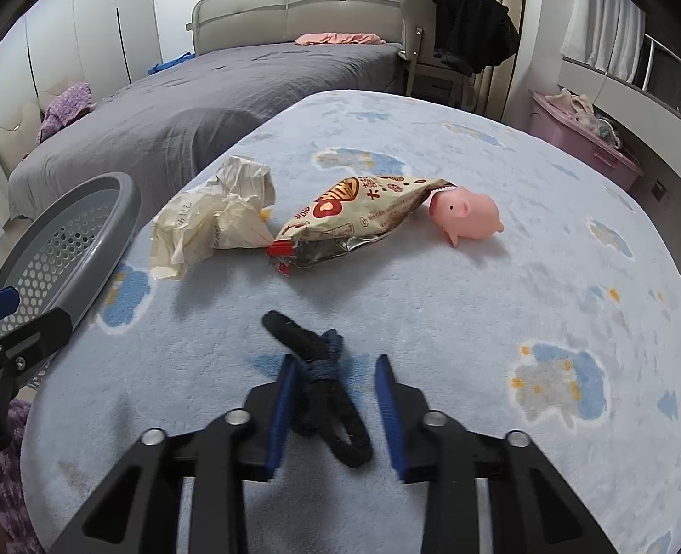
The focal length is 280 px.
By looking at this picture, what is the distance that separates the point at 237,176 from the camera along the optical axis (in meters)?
0.150

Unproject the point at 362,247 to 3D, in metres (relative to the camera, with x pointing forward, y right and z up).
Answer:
(0.168, 0.013, 0.018)

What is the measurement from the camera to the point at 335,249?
154mm

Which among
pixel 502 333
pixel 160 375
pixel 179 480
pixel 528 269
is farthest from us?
pixel 528 269

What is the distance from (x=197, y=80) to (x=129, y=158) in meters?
0.323

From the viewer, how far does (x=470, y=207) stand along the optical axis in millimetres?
160

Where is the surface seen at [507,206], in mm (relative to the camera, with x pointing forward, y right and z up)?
(216, 149, 66)

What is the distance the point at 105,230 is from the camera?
15.6 cm

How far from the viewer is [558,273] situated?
16.7cm

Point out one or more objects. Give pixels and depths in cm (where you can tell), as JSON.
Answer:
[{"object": "pink pig toy", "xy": [469, 214], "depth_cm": 16.1}, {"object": "snack wrapper", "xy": [357, 217], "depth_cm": 14.9}, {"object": "black hair tie", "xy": [322, 396]}, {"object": "fleecy worktop", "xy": [472, 309], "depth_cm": 14.6}]

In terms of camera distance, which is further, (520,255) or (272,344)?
(520,255)

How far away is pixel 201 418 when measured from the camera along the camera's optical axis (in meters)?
0.105

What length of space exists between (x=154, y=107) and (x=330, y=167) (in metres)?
0.398

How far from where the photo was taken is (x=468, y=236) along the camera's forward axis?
0.571 feet

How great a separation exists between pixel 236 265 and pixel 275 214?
0.051 metres

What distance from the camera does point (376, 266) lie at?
16.4 centimetres

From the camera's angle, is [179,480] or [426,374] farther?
[426,374]

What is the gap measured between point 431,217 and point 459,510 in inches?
6.69
